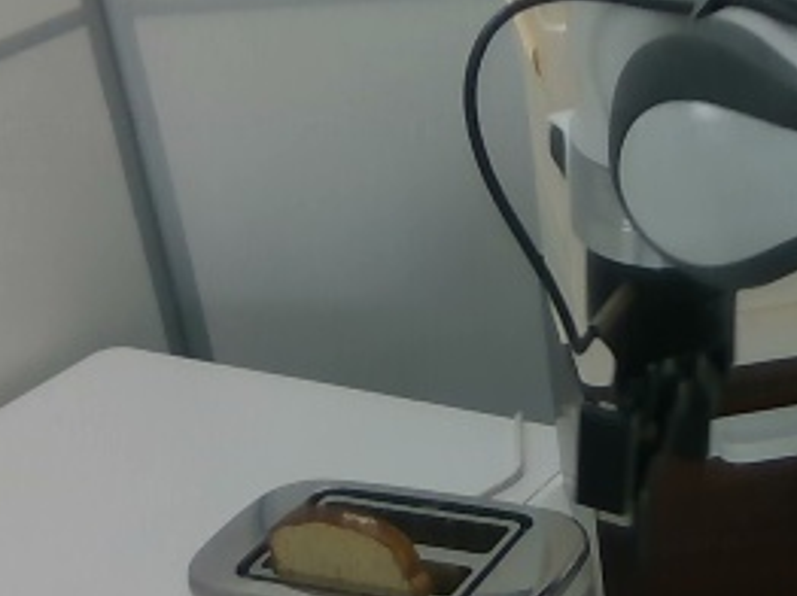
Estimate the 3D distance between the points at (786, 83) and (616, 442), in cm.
25.2
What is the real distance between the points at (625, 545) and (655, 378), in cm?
9.2
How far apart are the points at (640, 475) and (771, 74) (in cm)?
28.2
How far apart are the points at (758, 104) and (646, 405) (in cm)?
25.0
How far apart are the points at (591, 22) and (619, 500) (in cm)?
23.0
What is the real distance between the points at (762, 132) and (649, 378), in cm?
23.5
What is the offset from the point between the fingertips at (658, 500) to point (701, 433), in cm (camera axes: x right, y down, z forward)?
2.4, -3.7, 1.7
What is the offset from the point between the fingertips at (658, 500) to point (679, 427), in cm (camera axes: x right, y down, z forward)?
1.2, -4.1, 2.1
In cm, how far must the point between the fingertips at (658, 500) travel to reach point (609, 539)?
5.7
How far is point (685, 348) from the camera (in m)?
0.892
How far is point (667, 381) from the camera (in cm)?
92.3
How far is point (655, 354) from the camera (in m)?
0.892
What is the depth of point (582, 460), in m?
0.904
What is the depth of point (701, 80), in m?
0.687
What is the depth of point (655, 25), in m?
0.779
